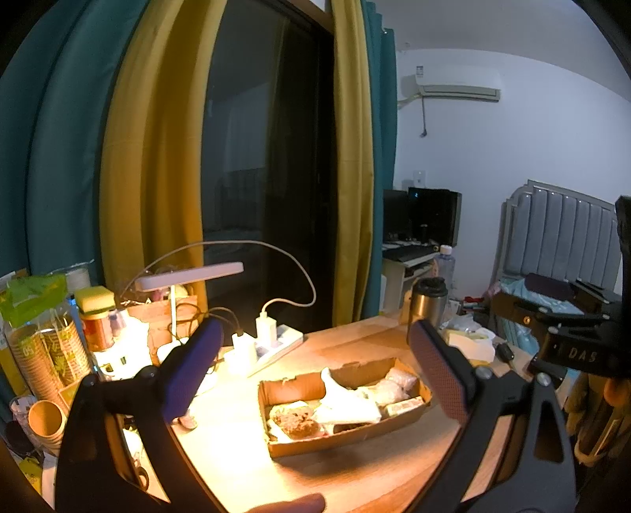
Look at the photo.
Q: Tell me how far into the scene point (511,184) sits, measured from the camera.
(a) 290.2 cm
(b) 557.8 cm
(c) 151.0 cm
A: (c) 151.0 cm
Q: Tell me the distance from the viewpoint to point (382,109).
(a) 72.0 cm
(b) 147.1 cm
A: (b) 147.1 cm
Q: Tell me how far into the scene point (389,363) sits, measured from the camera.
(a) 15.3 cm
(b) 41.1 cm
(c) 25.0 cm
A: (b) 41.1 cm
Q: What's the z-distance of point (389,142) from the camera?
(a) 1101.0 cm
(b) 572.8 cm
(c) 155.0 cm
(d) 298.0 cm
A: (c) 155.0 cm
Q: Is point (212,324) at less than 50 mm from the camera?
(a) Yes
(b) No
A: (b) No
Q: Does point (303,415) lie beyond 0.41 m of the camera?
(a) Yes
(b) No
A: (b) No
